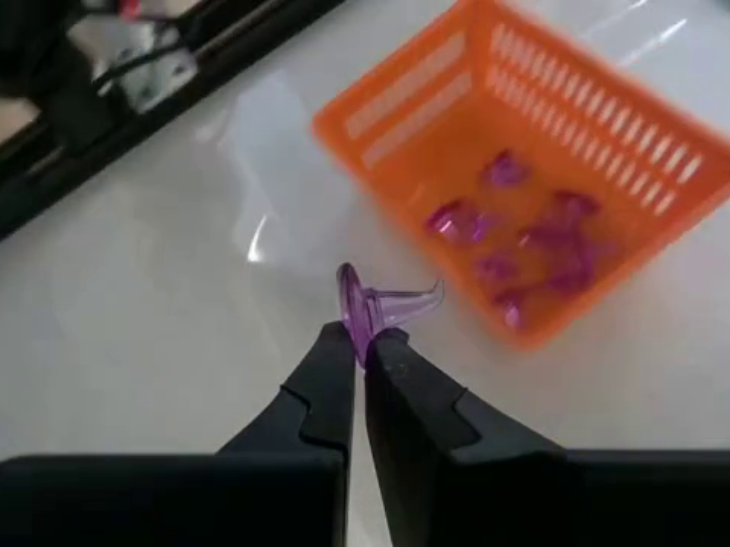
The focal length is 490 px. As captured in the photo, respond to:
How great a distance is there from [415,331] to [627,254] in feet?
0.345

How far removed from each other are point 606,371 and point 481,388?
55 millimetres

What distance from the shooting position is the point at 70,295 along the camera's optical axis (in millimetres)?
321

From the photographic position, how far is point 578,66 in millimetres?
231

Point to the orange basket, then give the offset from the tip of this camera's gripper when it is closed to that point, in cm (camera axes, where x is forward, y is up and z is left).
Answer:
(537,167), offset (16.2, 7.4, -9.0)

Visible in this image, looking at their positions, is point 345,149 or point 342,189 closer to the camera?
point 345,149

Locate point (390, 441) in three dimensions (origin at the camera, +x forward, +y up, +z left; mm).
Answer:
(85, -28, -4)

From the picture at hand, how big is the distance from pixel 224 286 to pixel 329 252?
6.8 centimetres

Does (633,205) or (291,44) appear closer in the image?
(633,205)

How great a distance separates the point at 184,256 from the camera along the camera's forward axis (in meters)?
0.311

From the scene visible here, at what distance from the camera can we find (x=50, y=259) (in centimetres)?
33.8

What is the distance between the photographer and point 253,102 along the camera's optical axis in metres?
0.346

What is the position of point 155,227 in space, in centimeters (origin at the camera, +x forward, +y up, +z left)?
(32.5, 3.2, 14.2)

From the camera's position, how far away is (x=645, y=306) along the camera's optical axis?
238mm

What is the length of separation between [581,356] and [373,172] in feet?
0.475

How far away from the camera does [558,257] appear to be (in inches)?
9.82

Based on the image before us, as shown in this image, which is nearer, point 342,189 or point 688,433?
point 688,433

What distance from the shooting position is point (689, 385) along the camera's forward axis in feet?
0.732
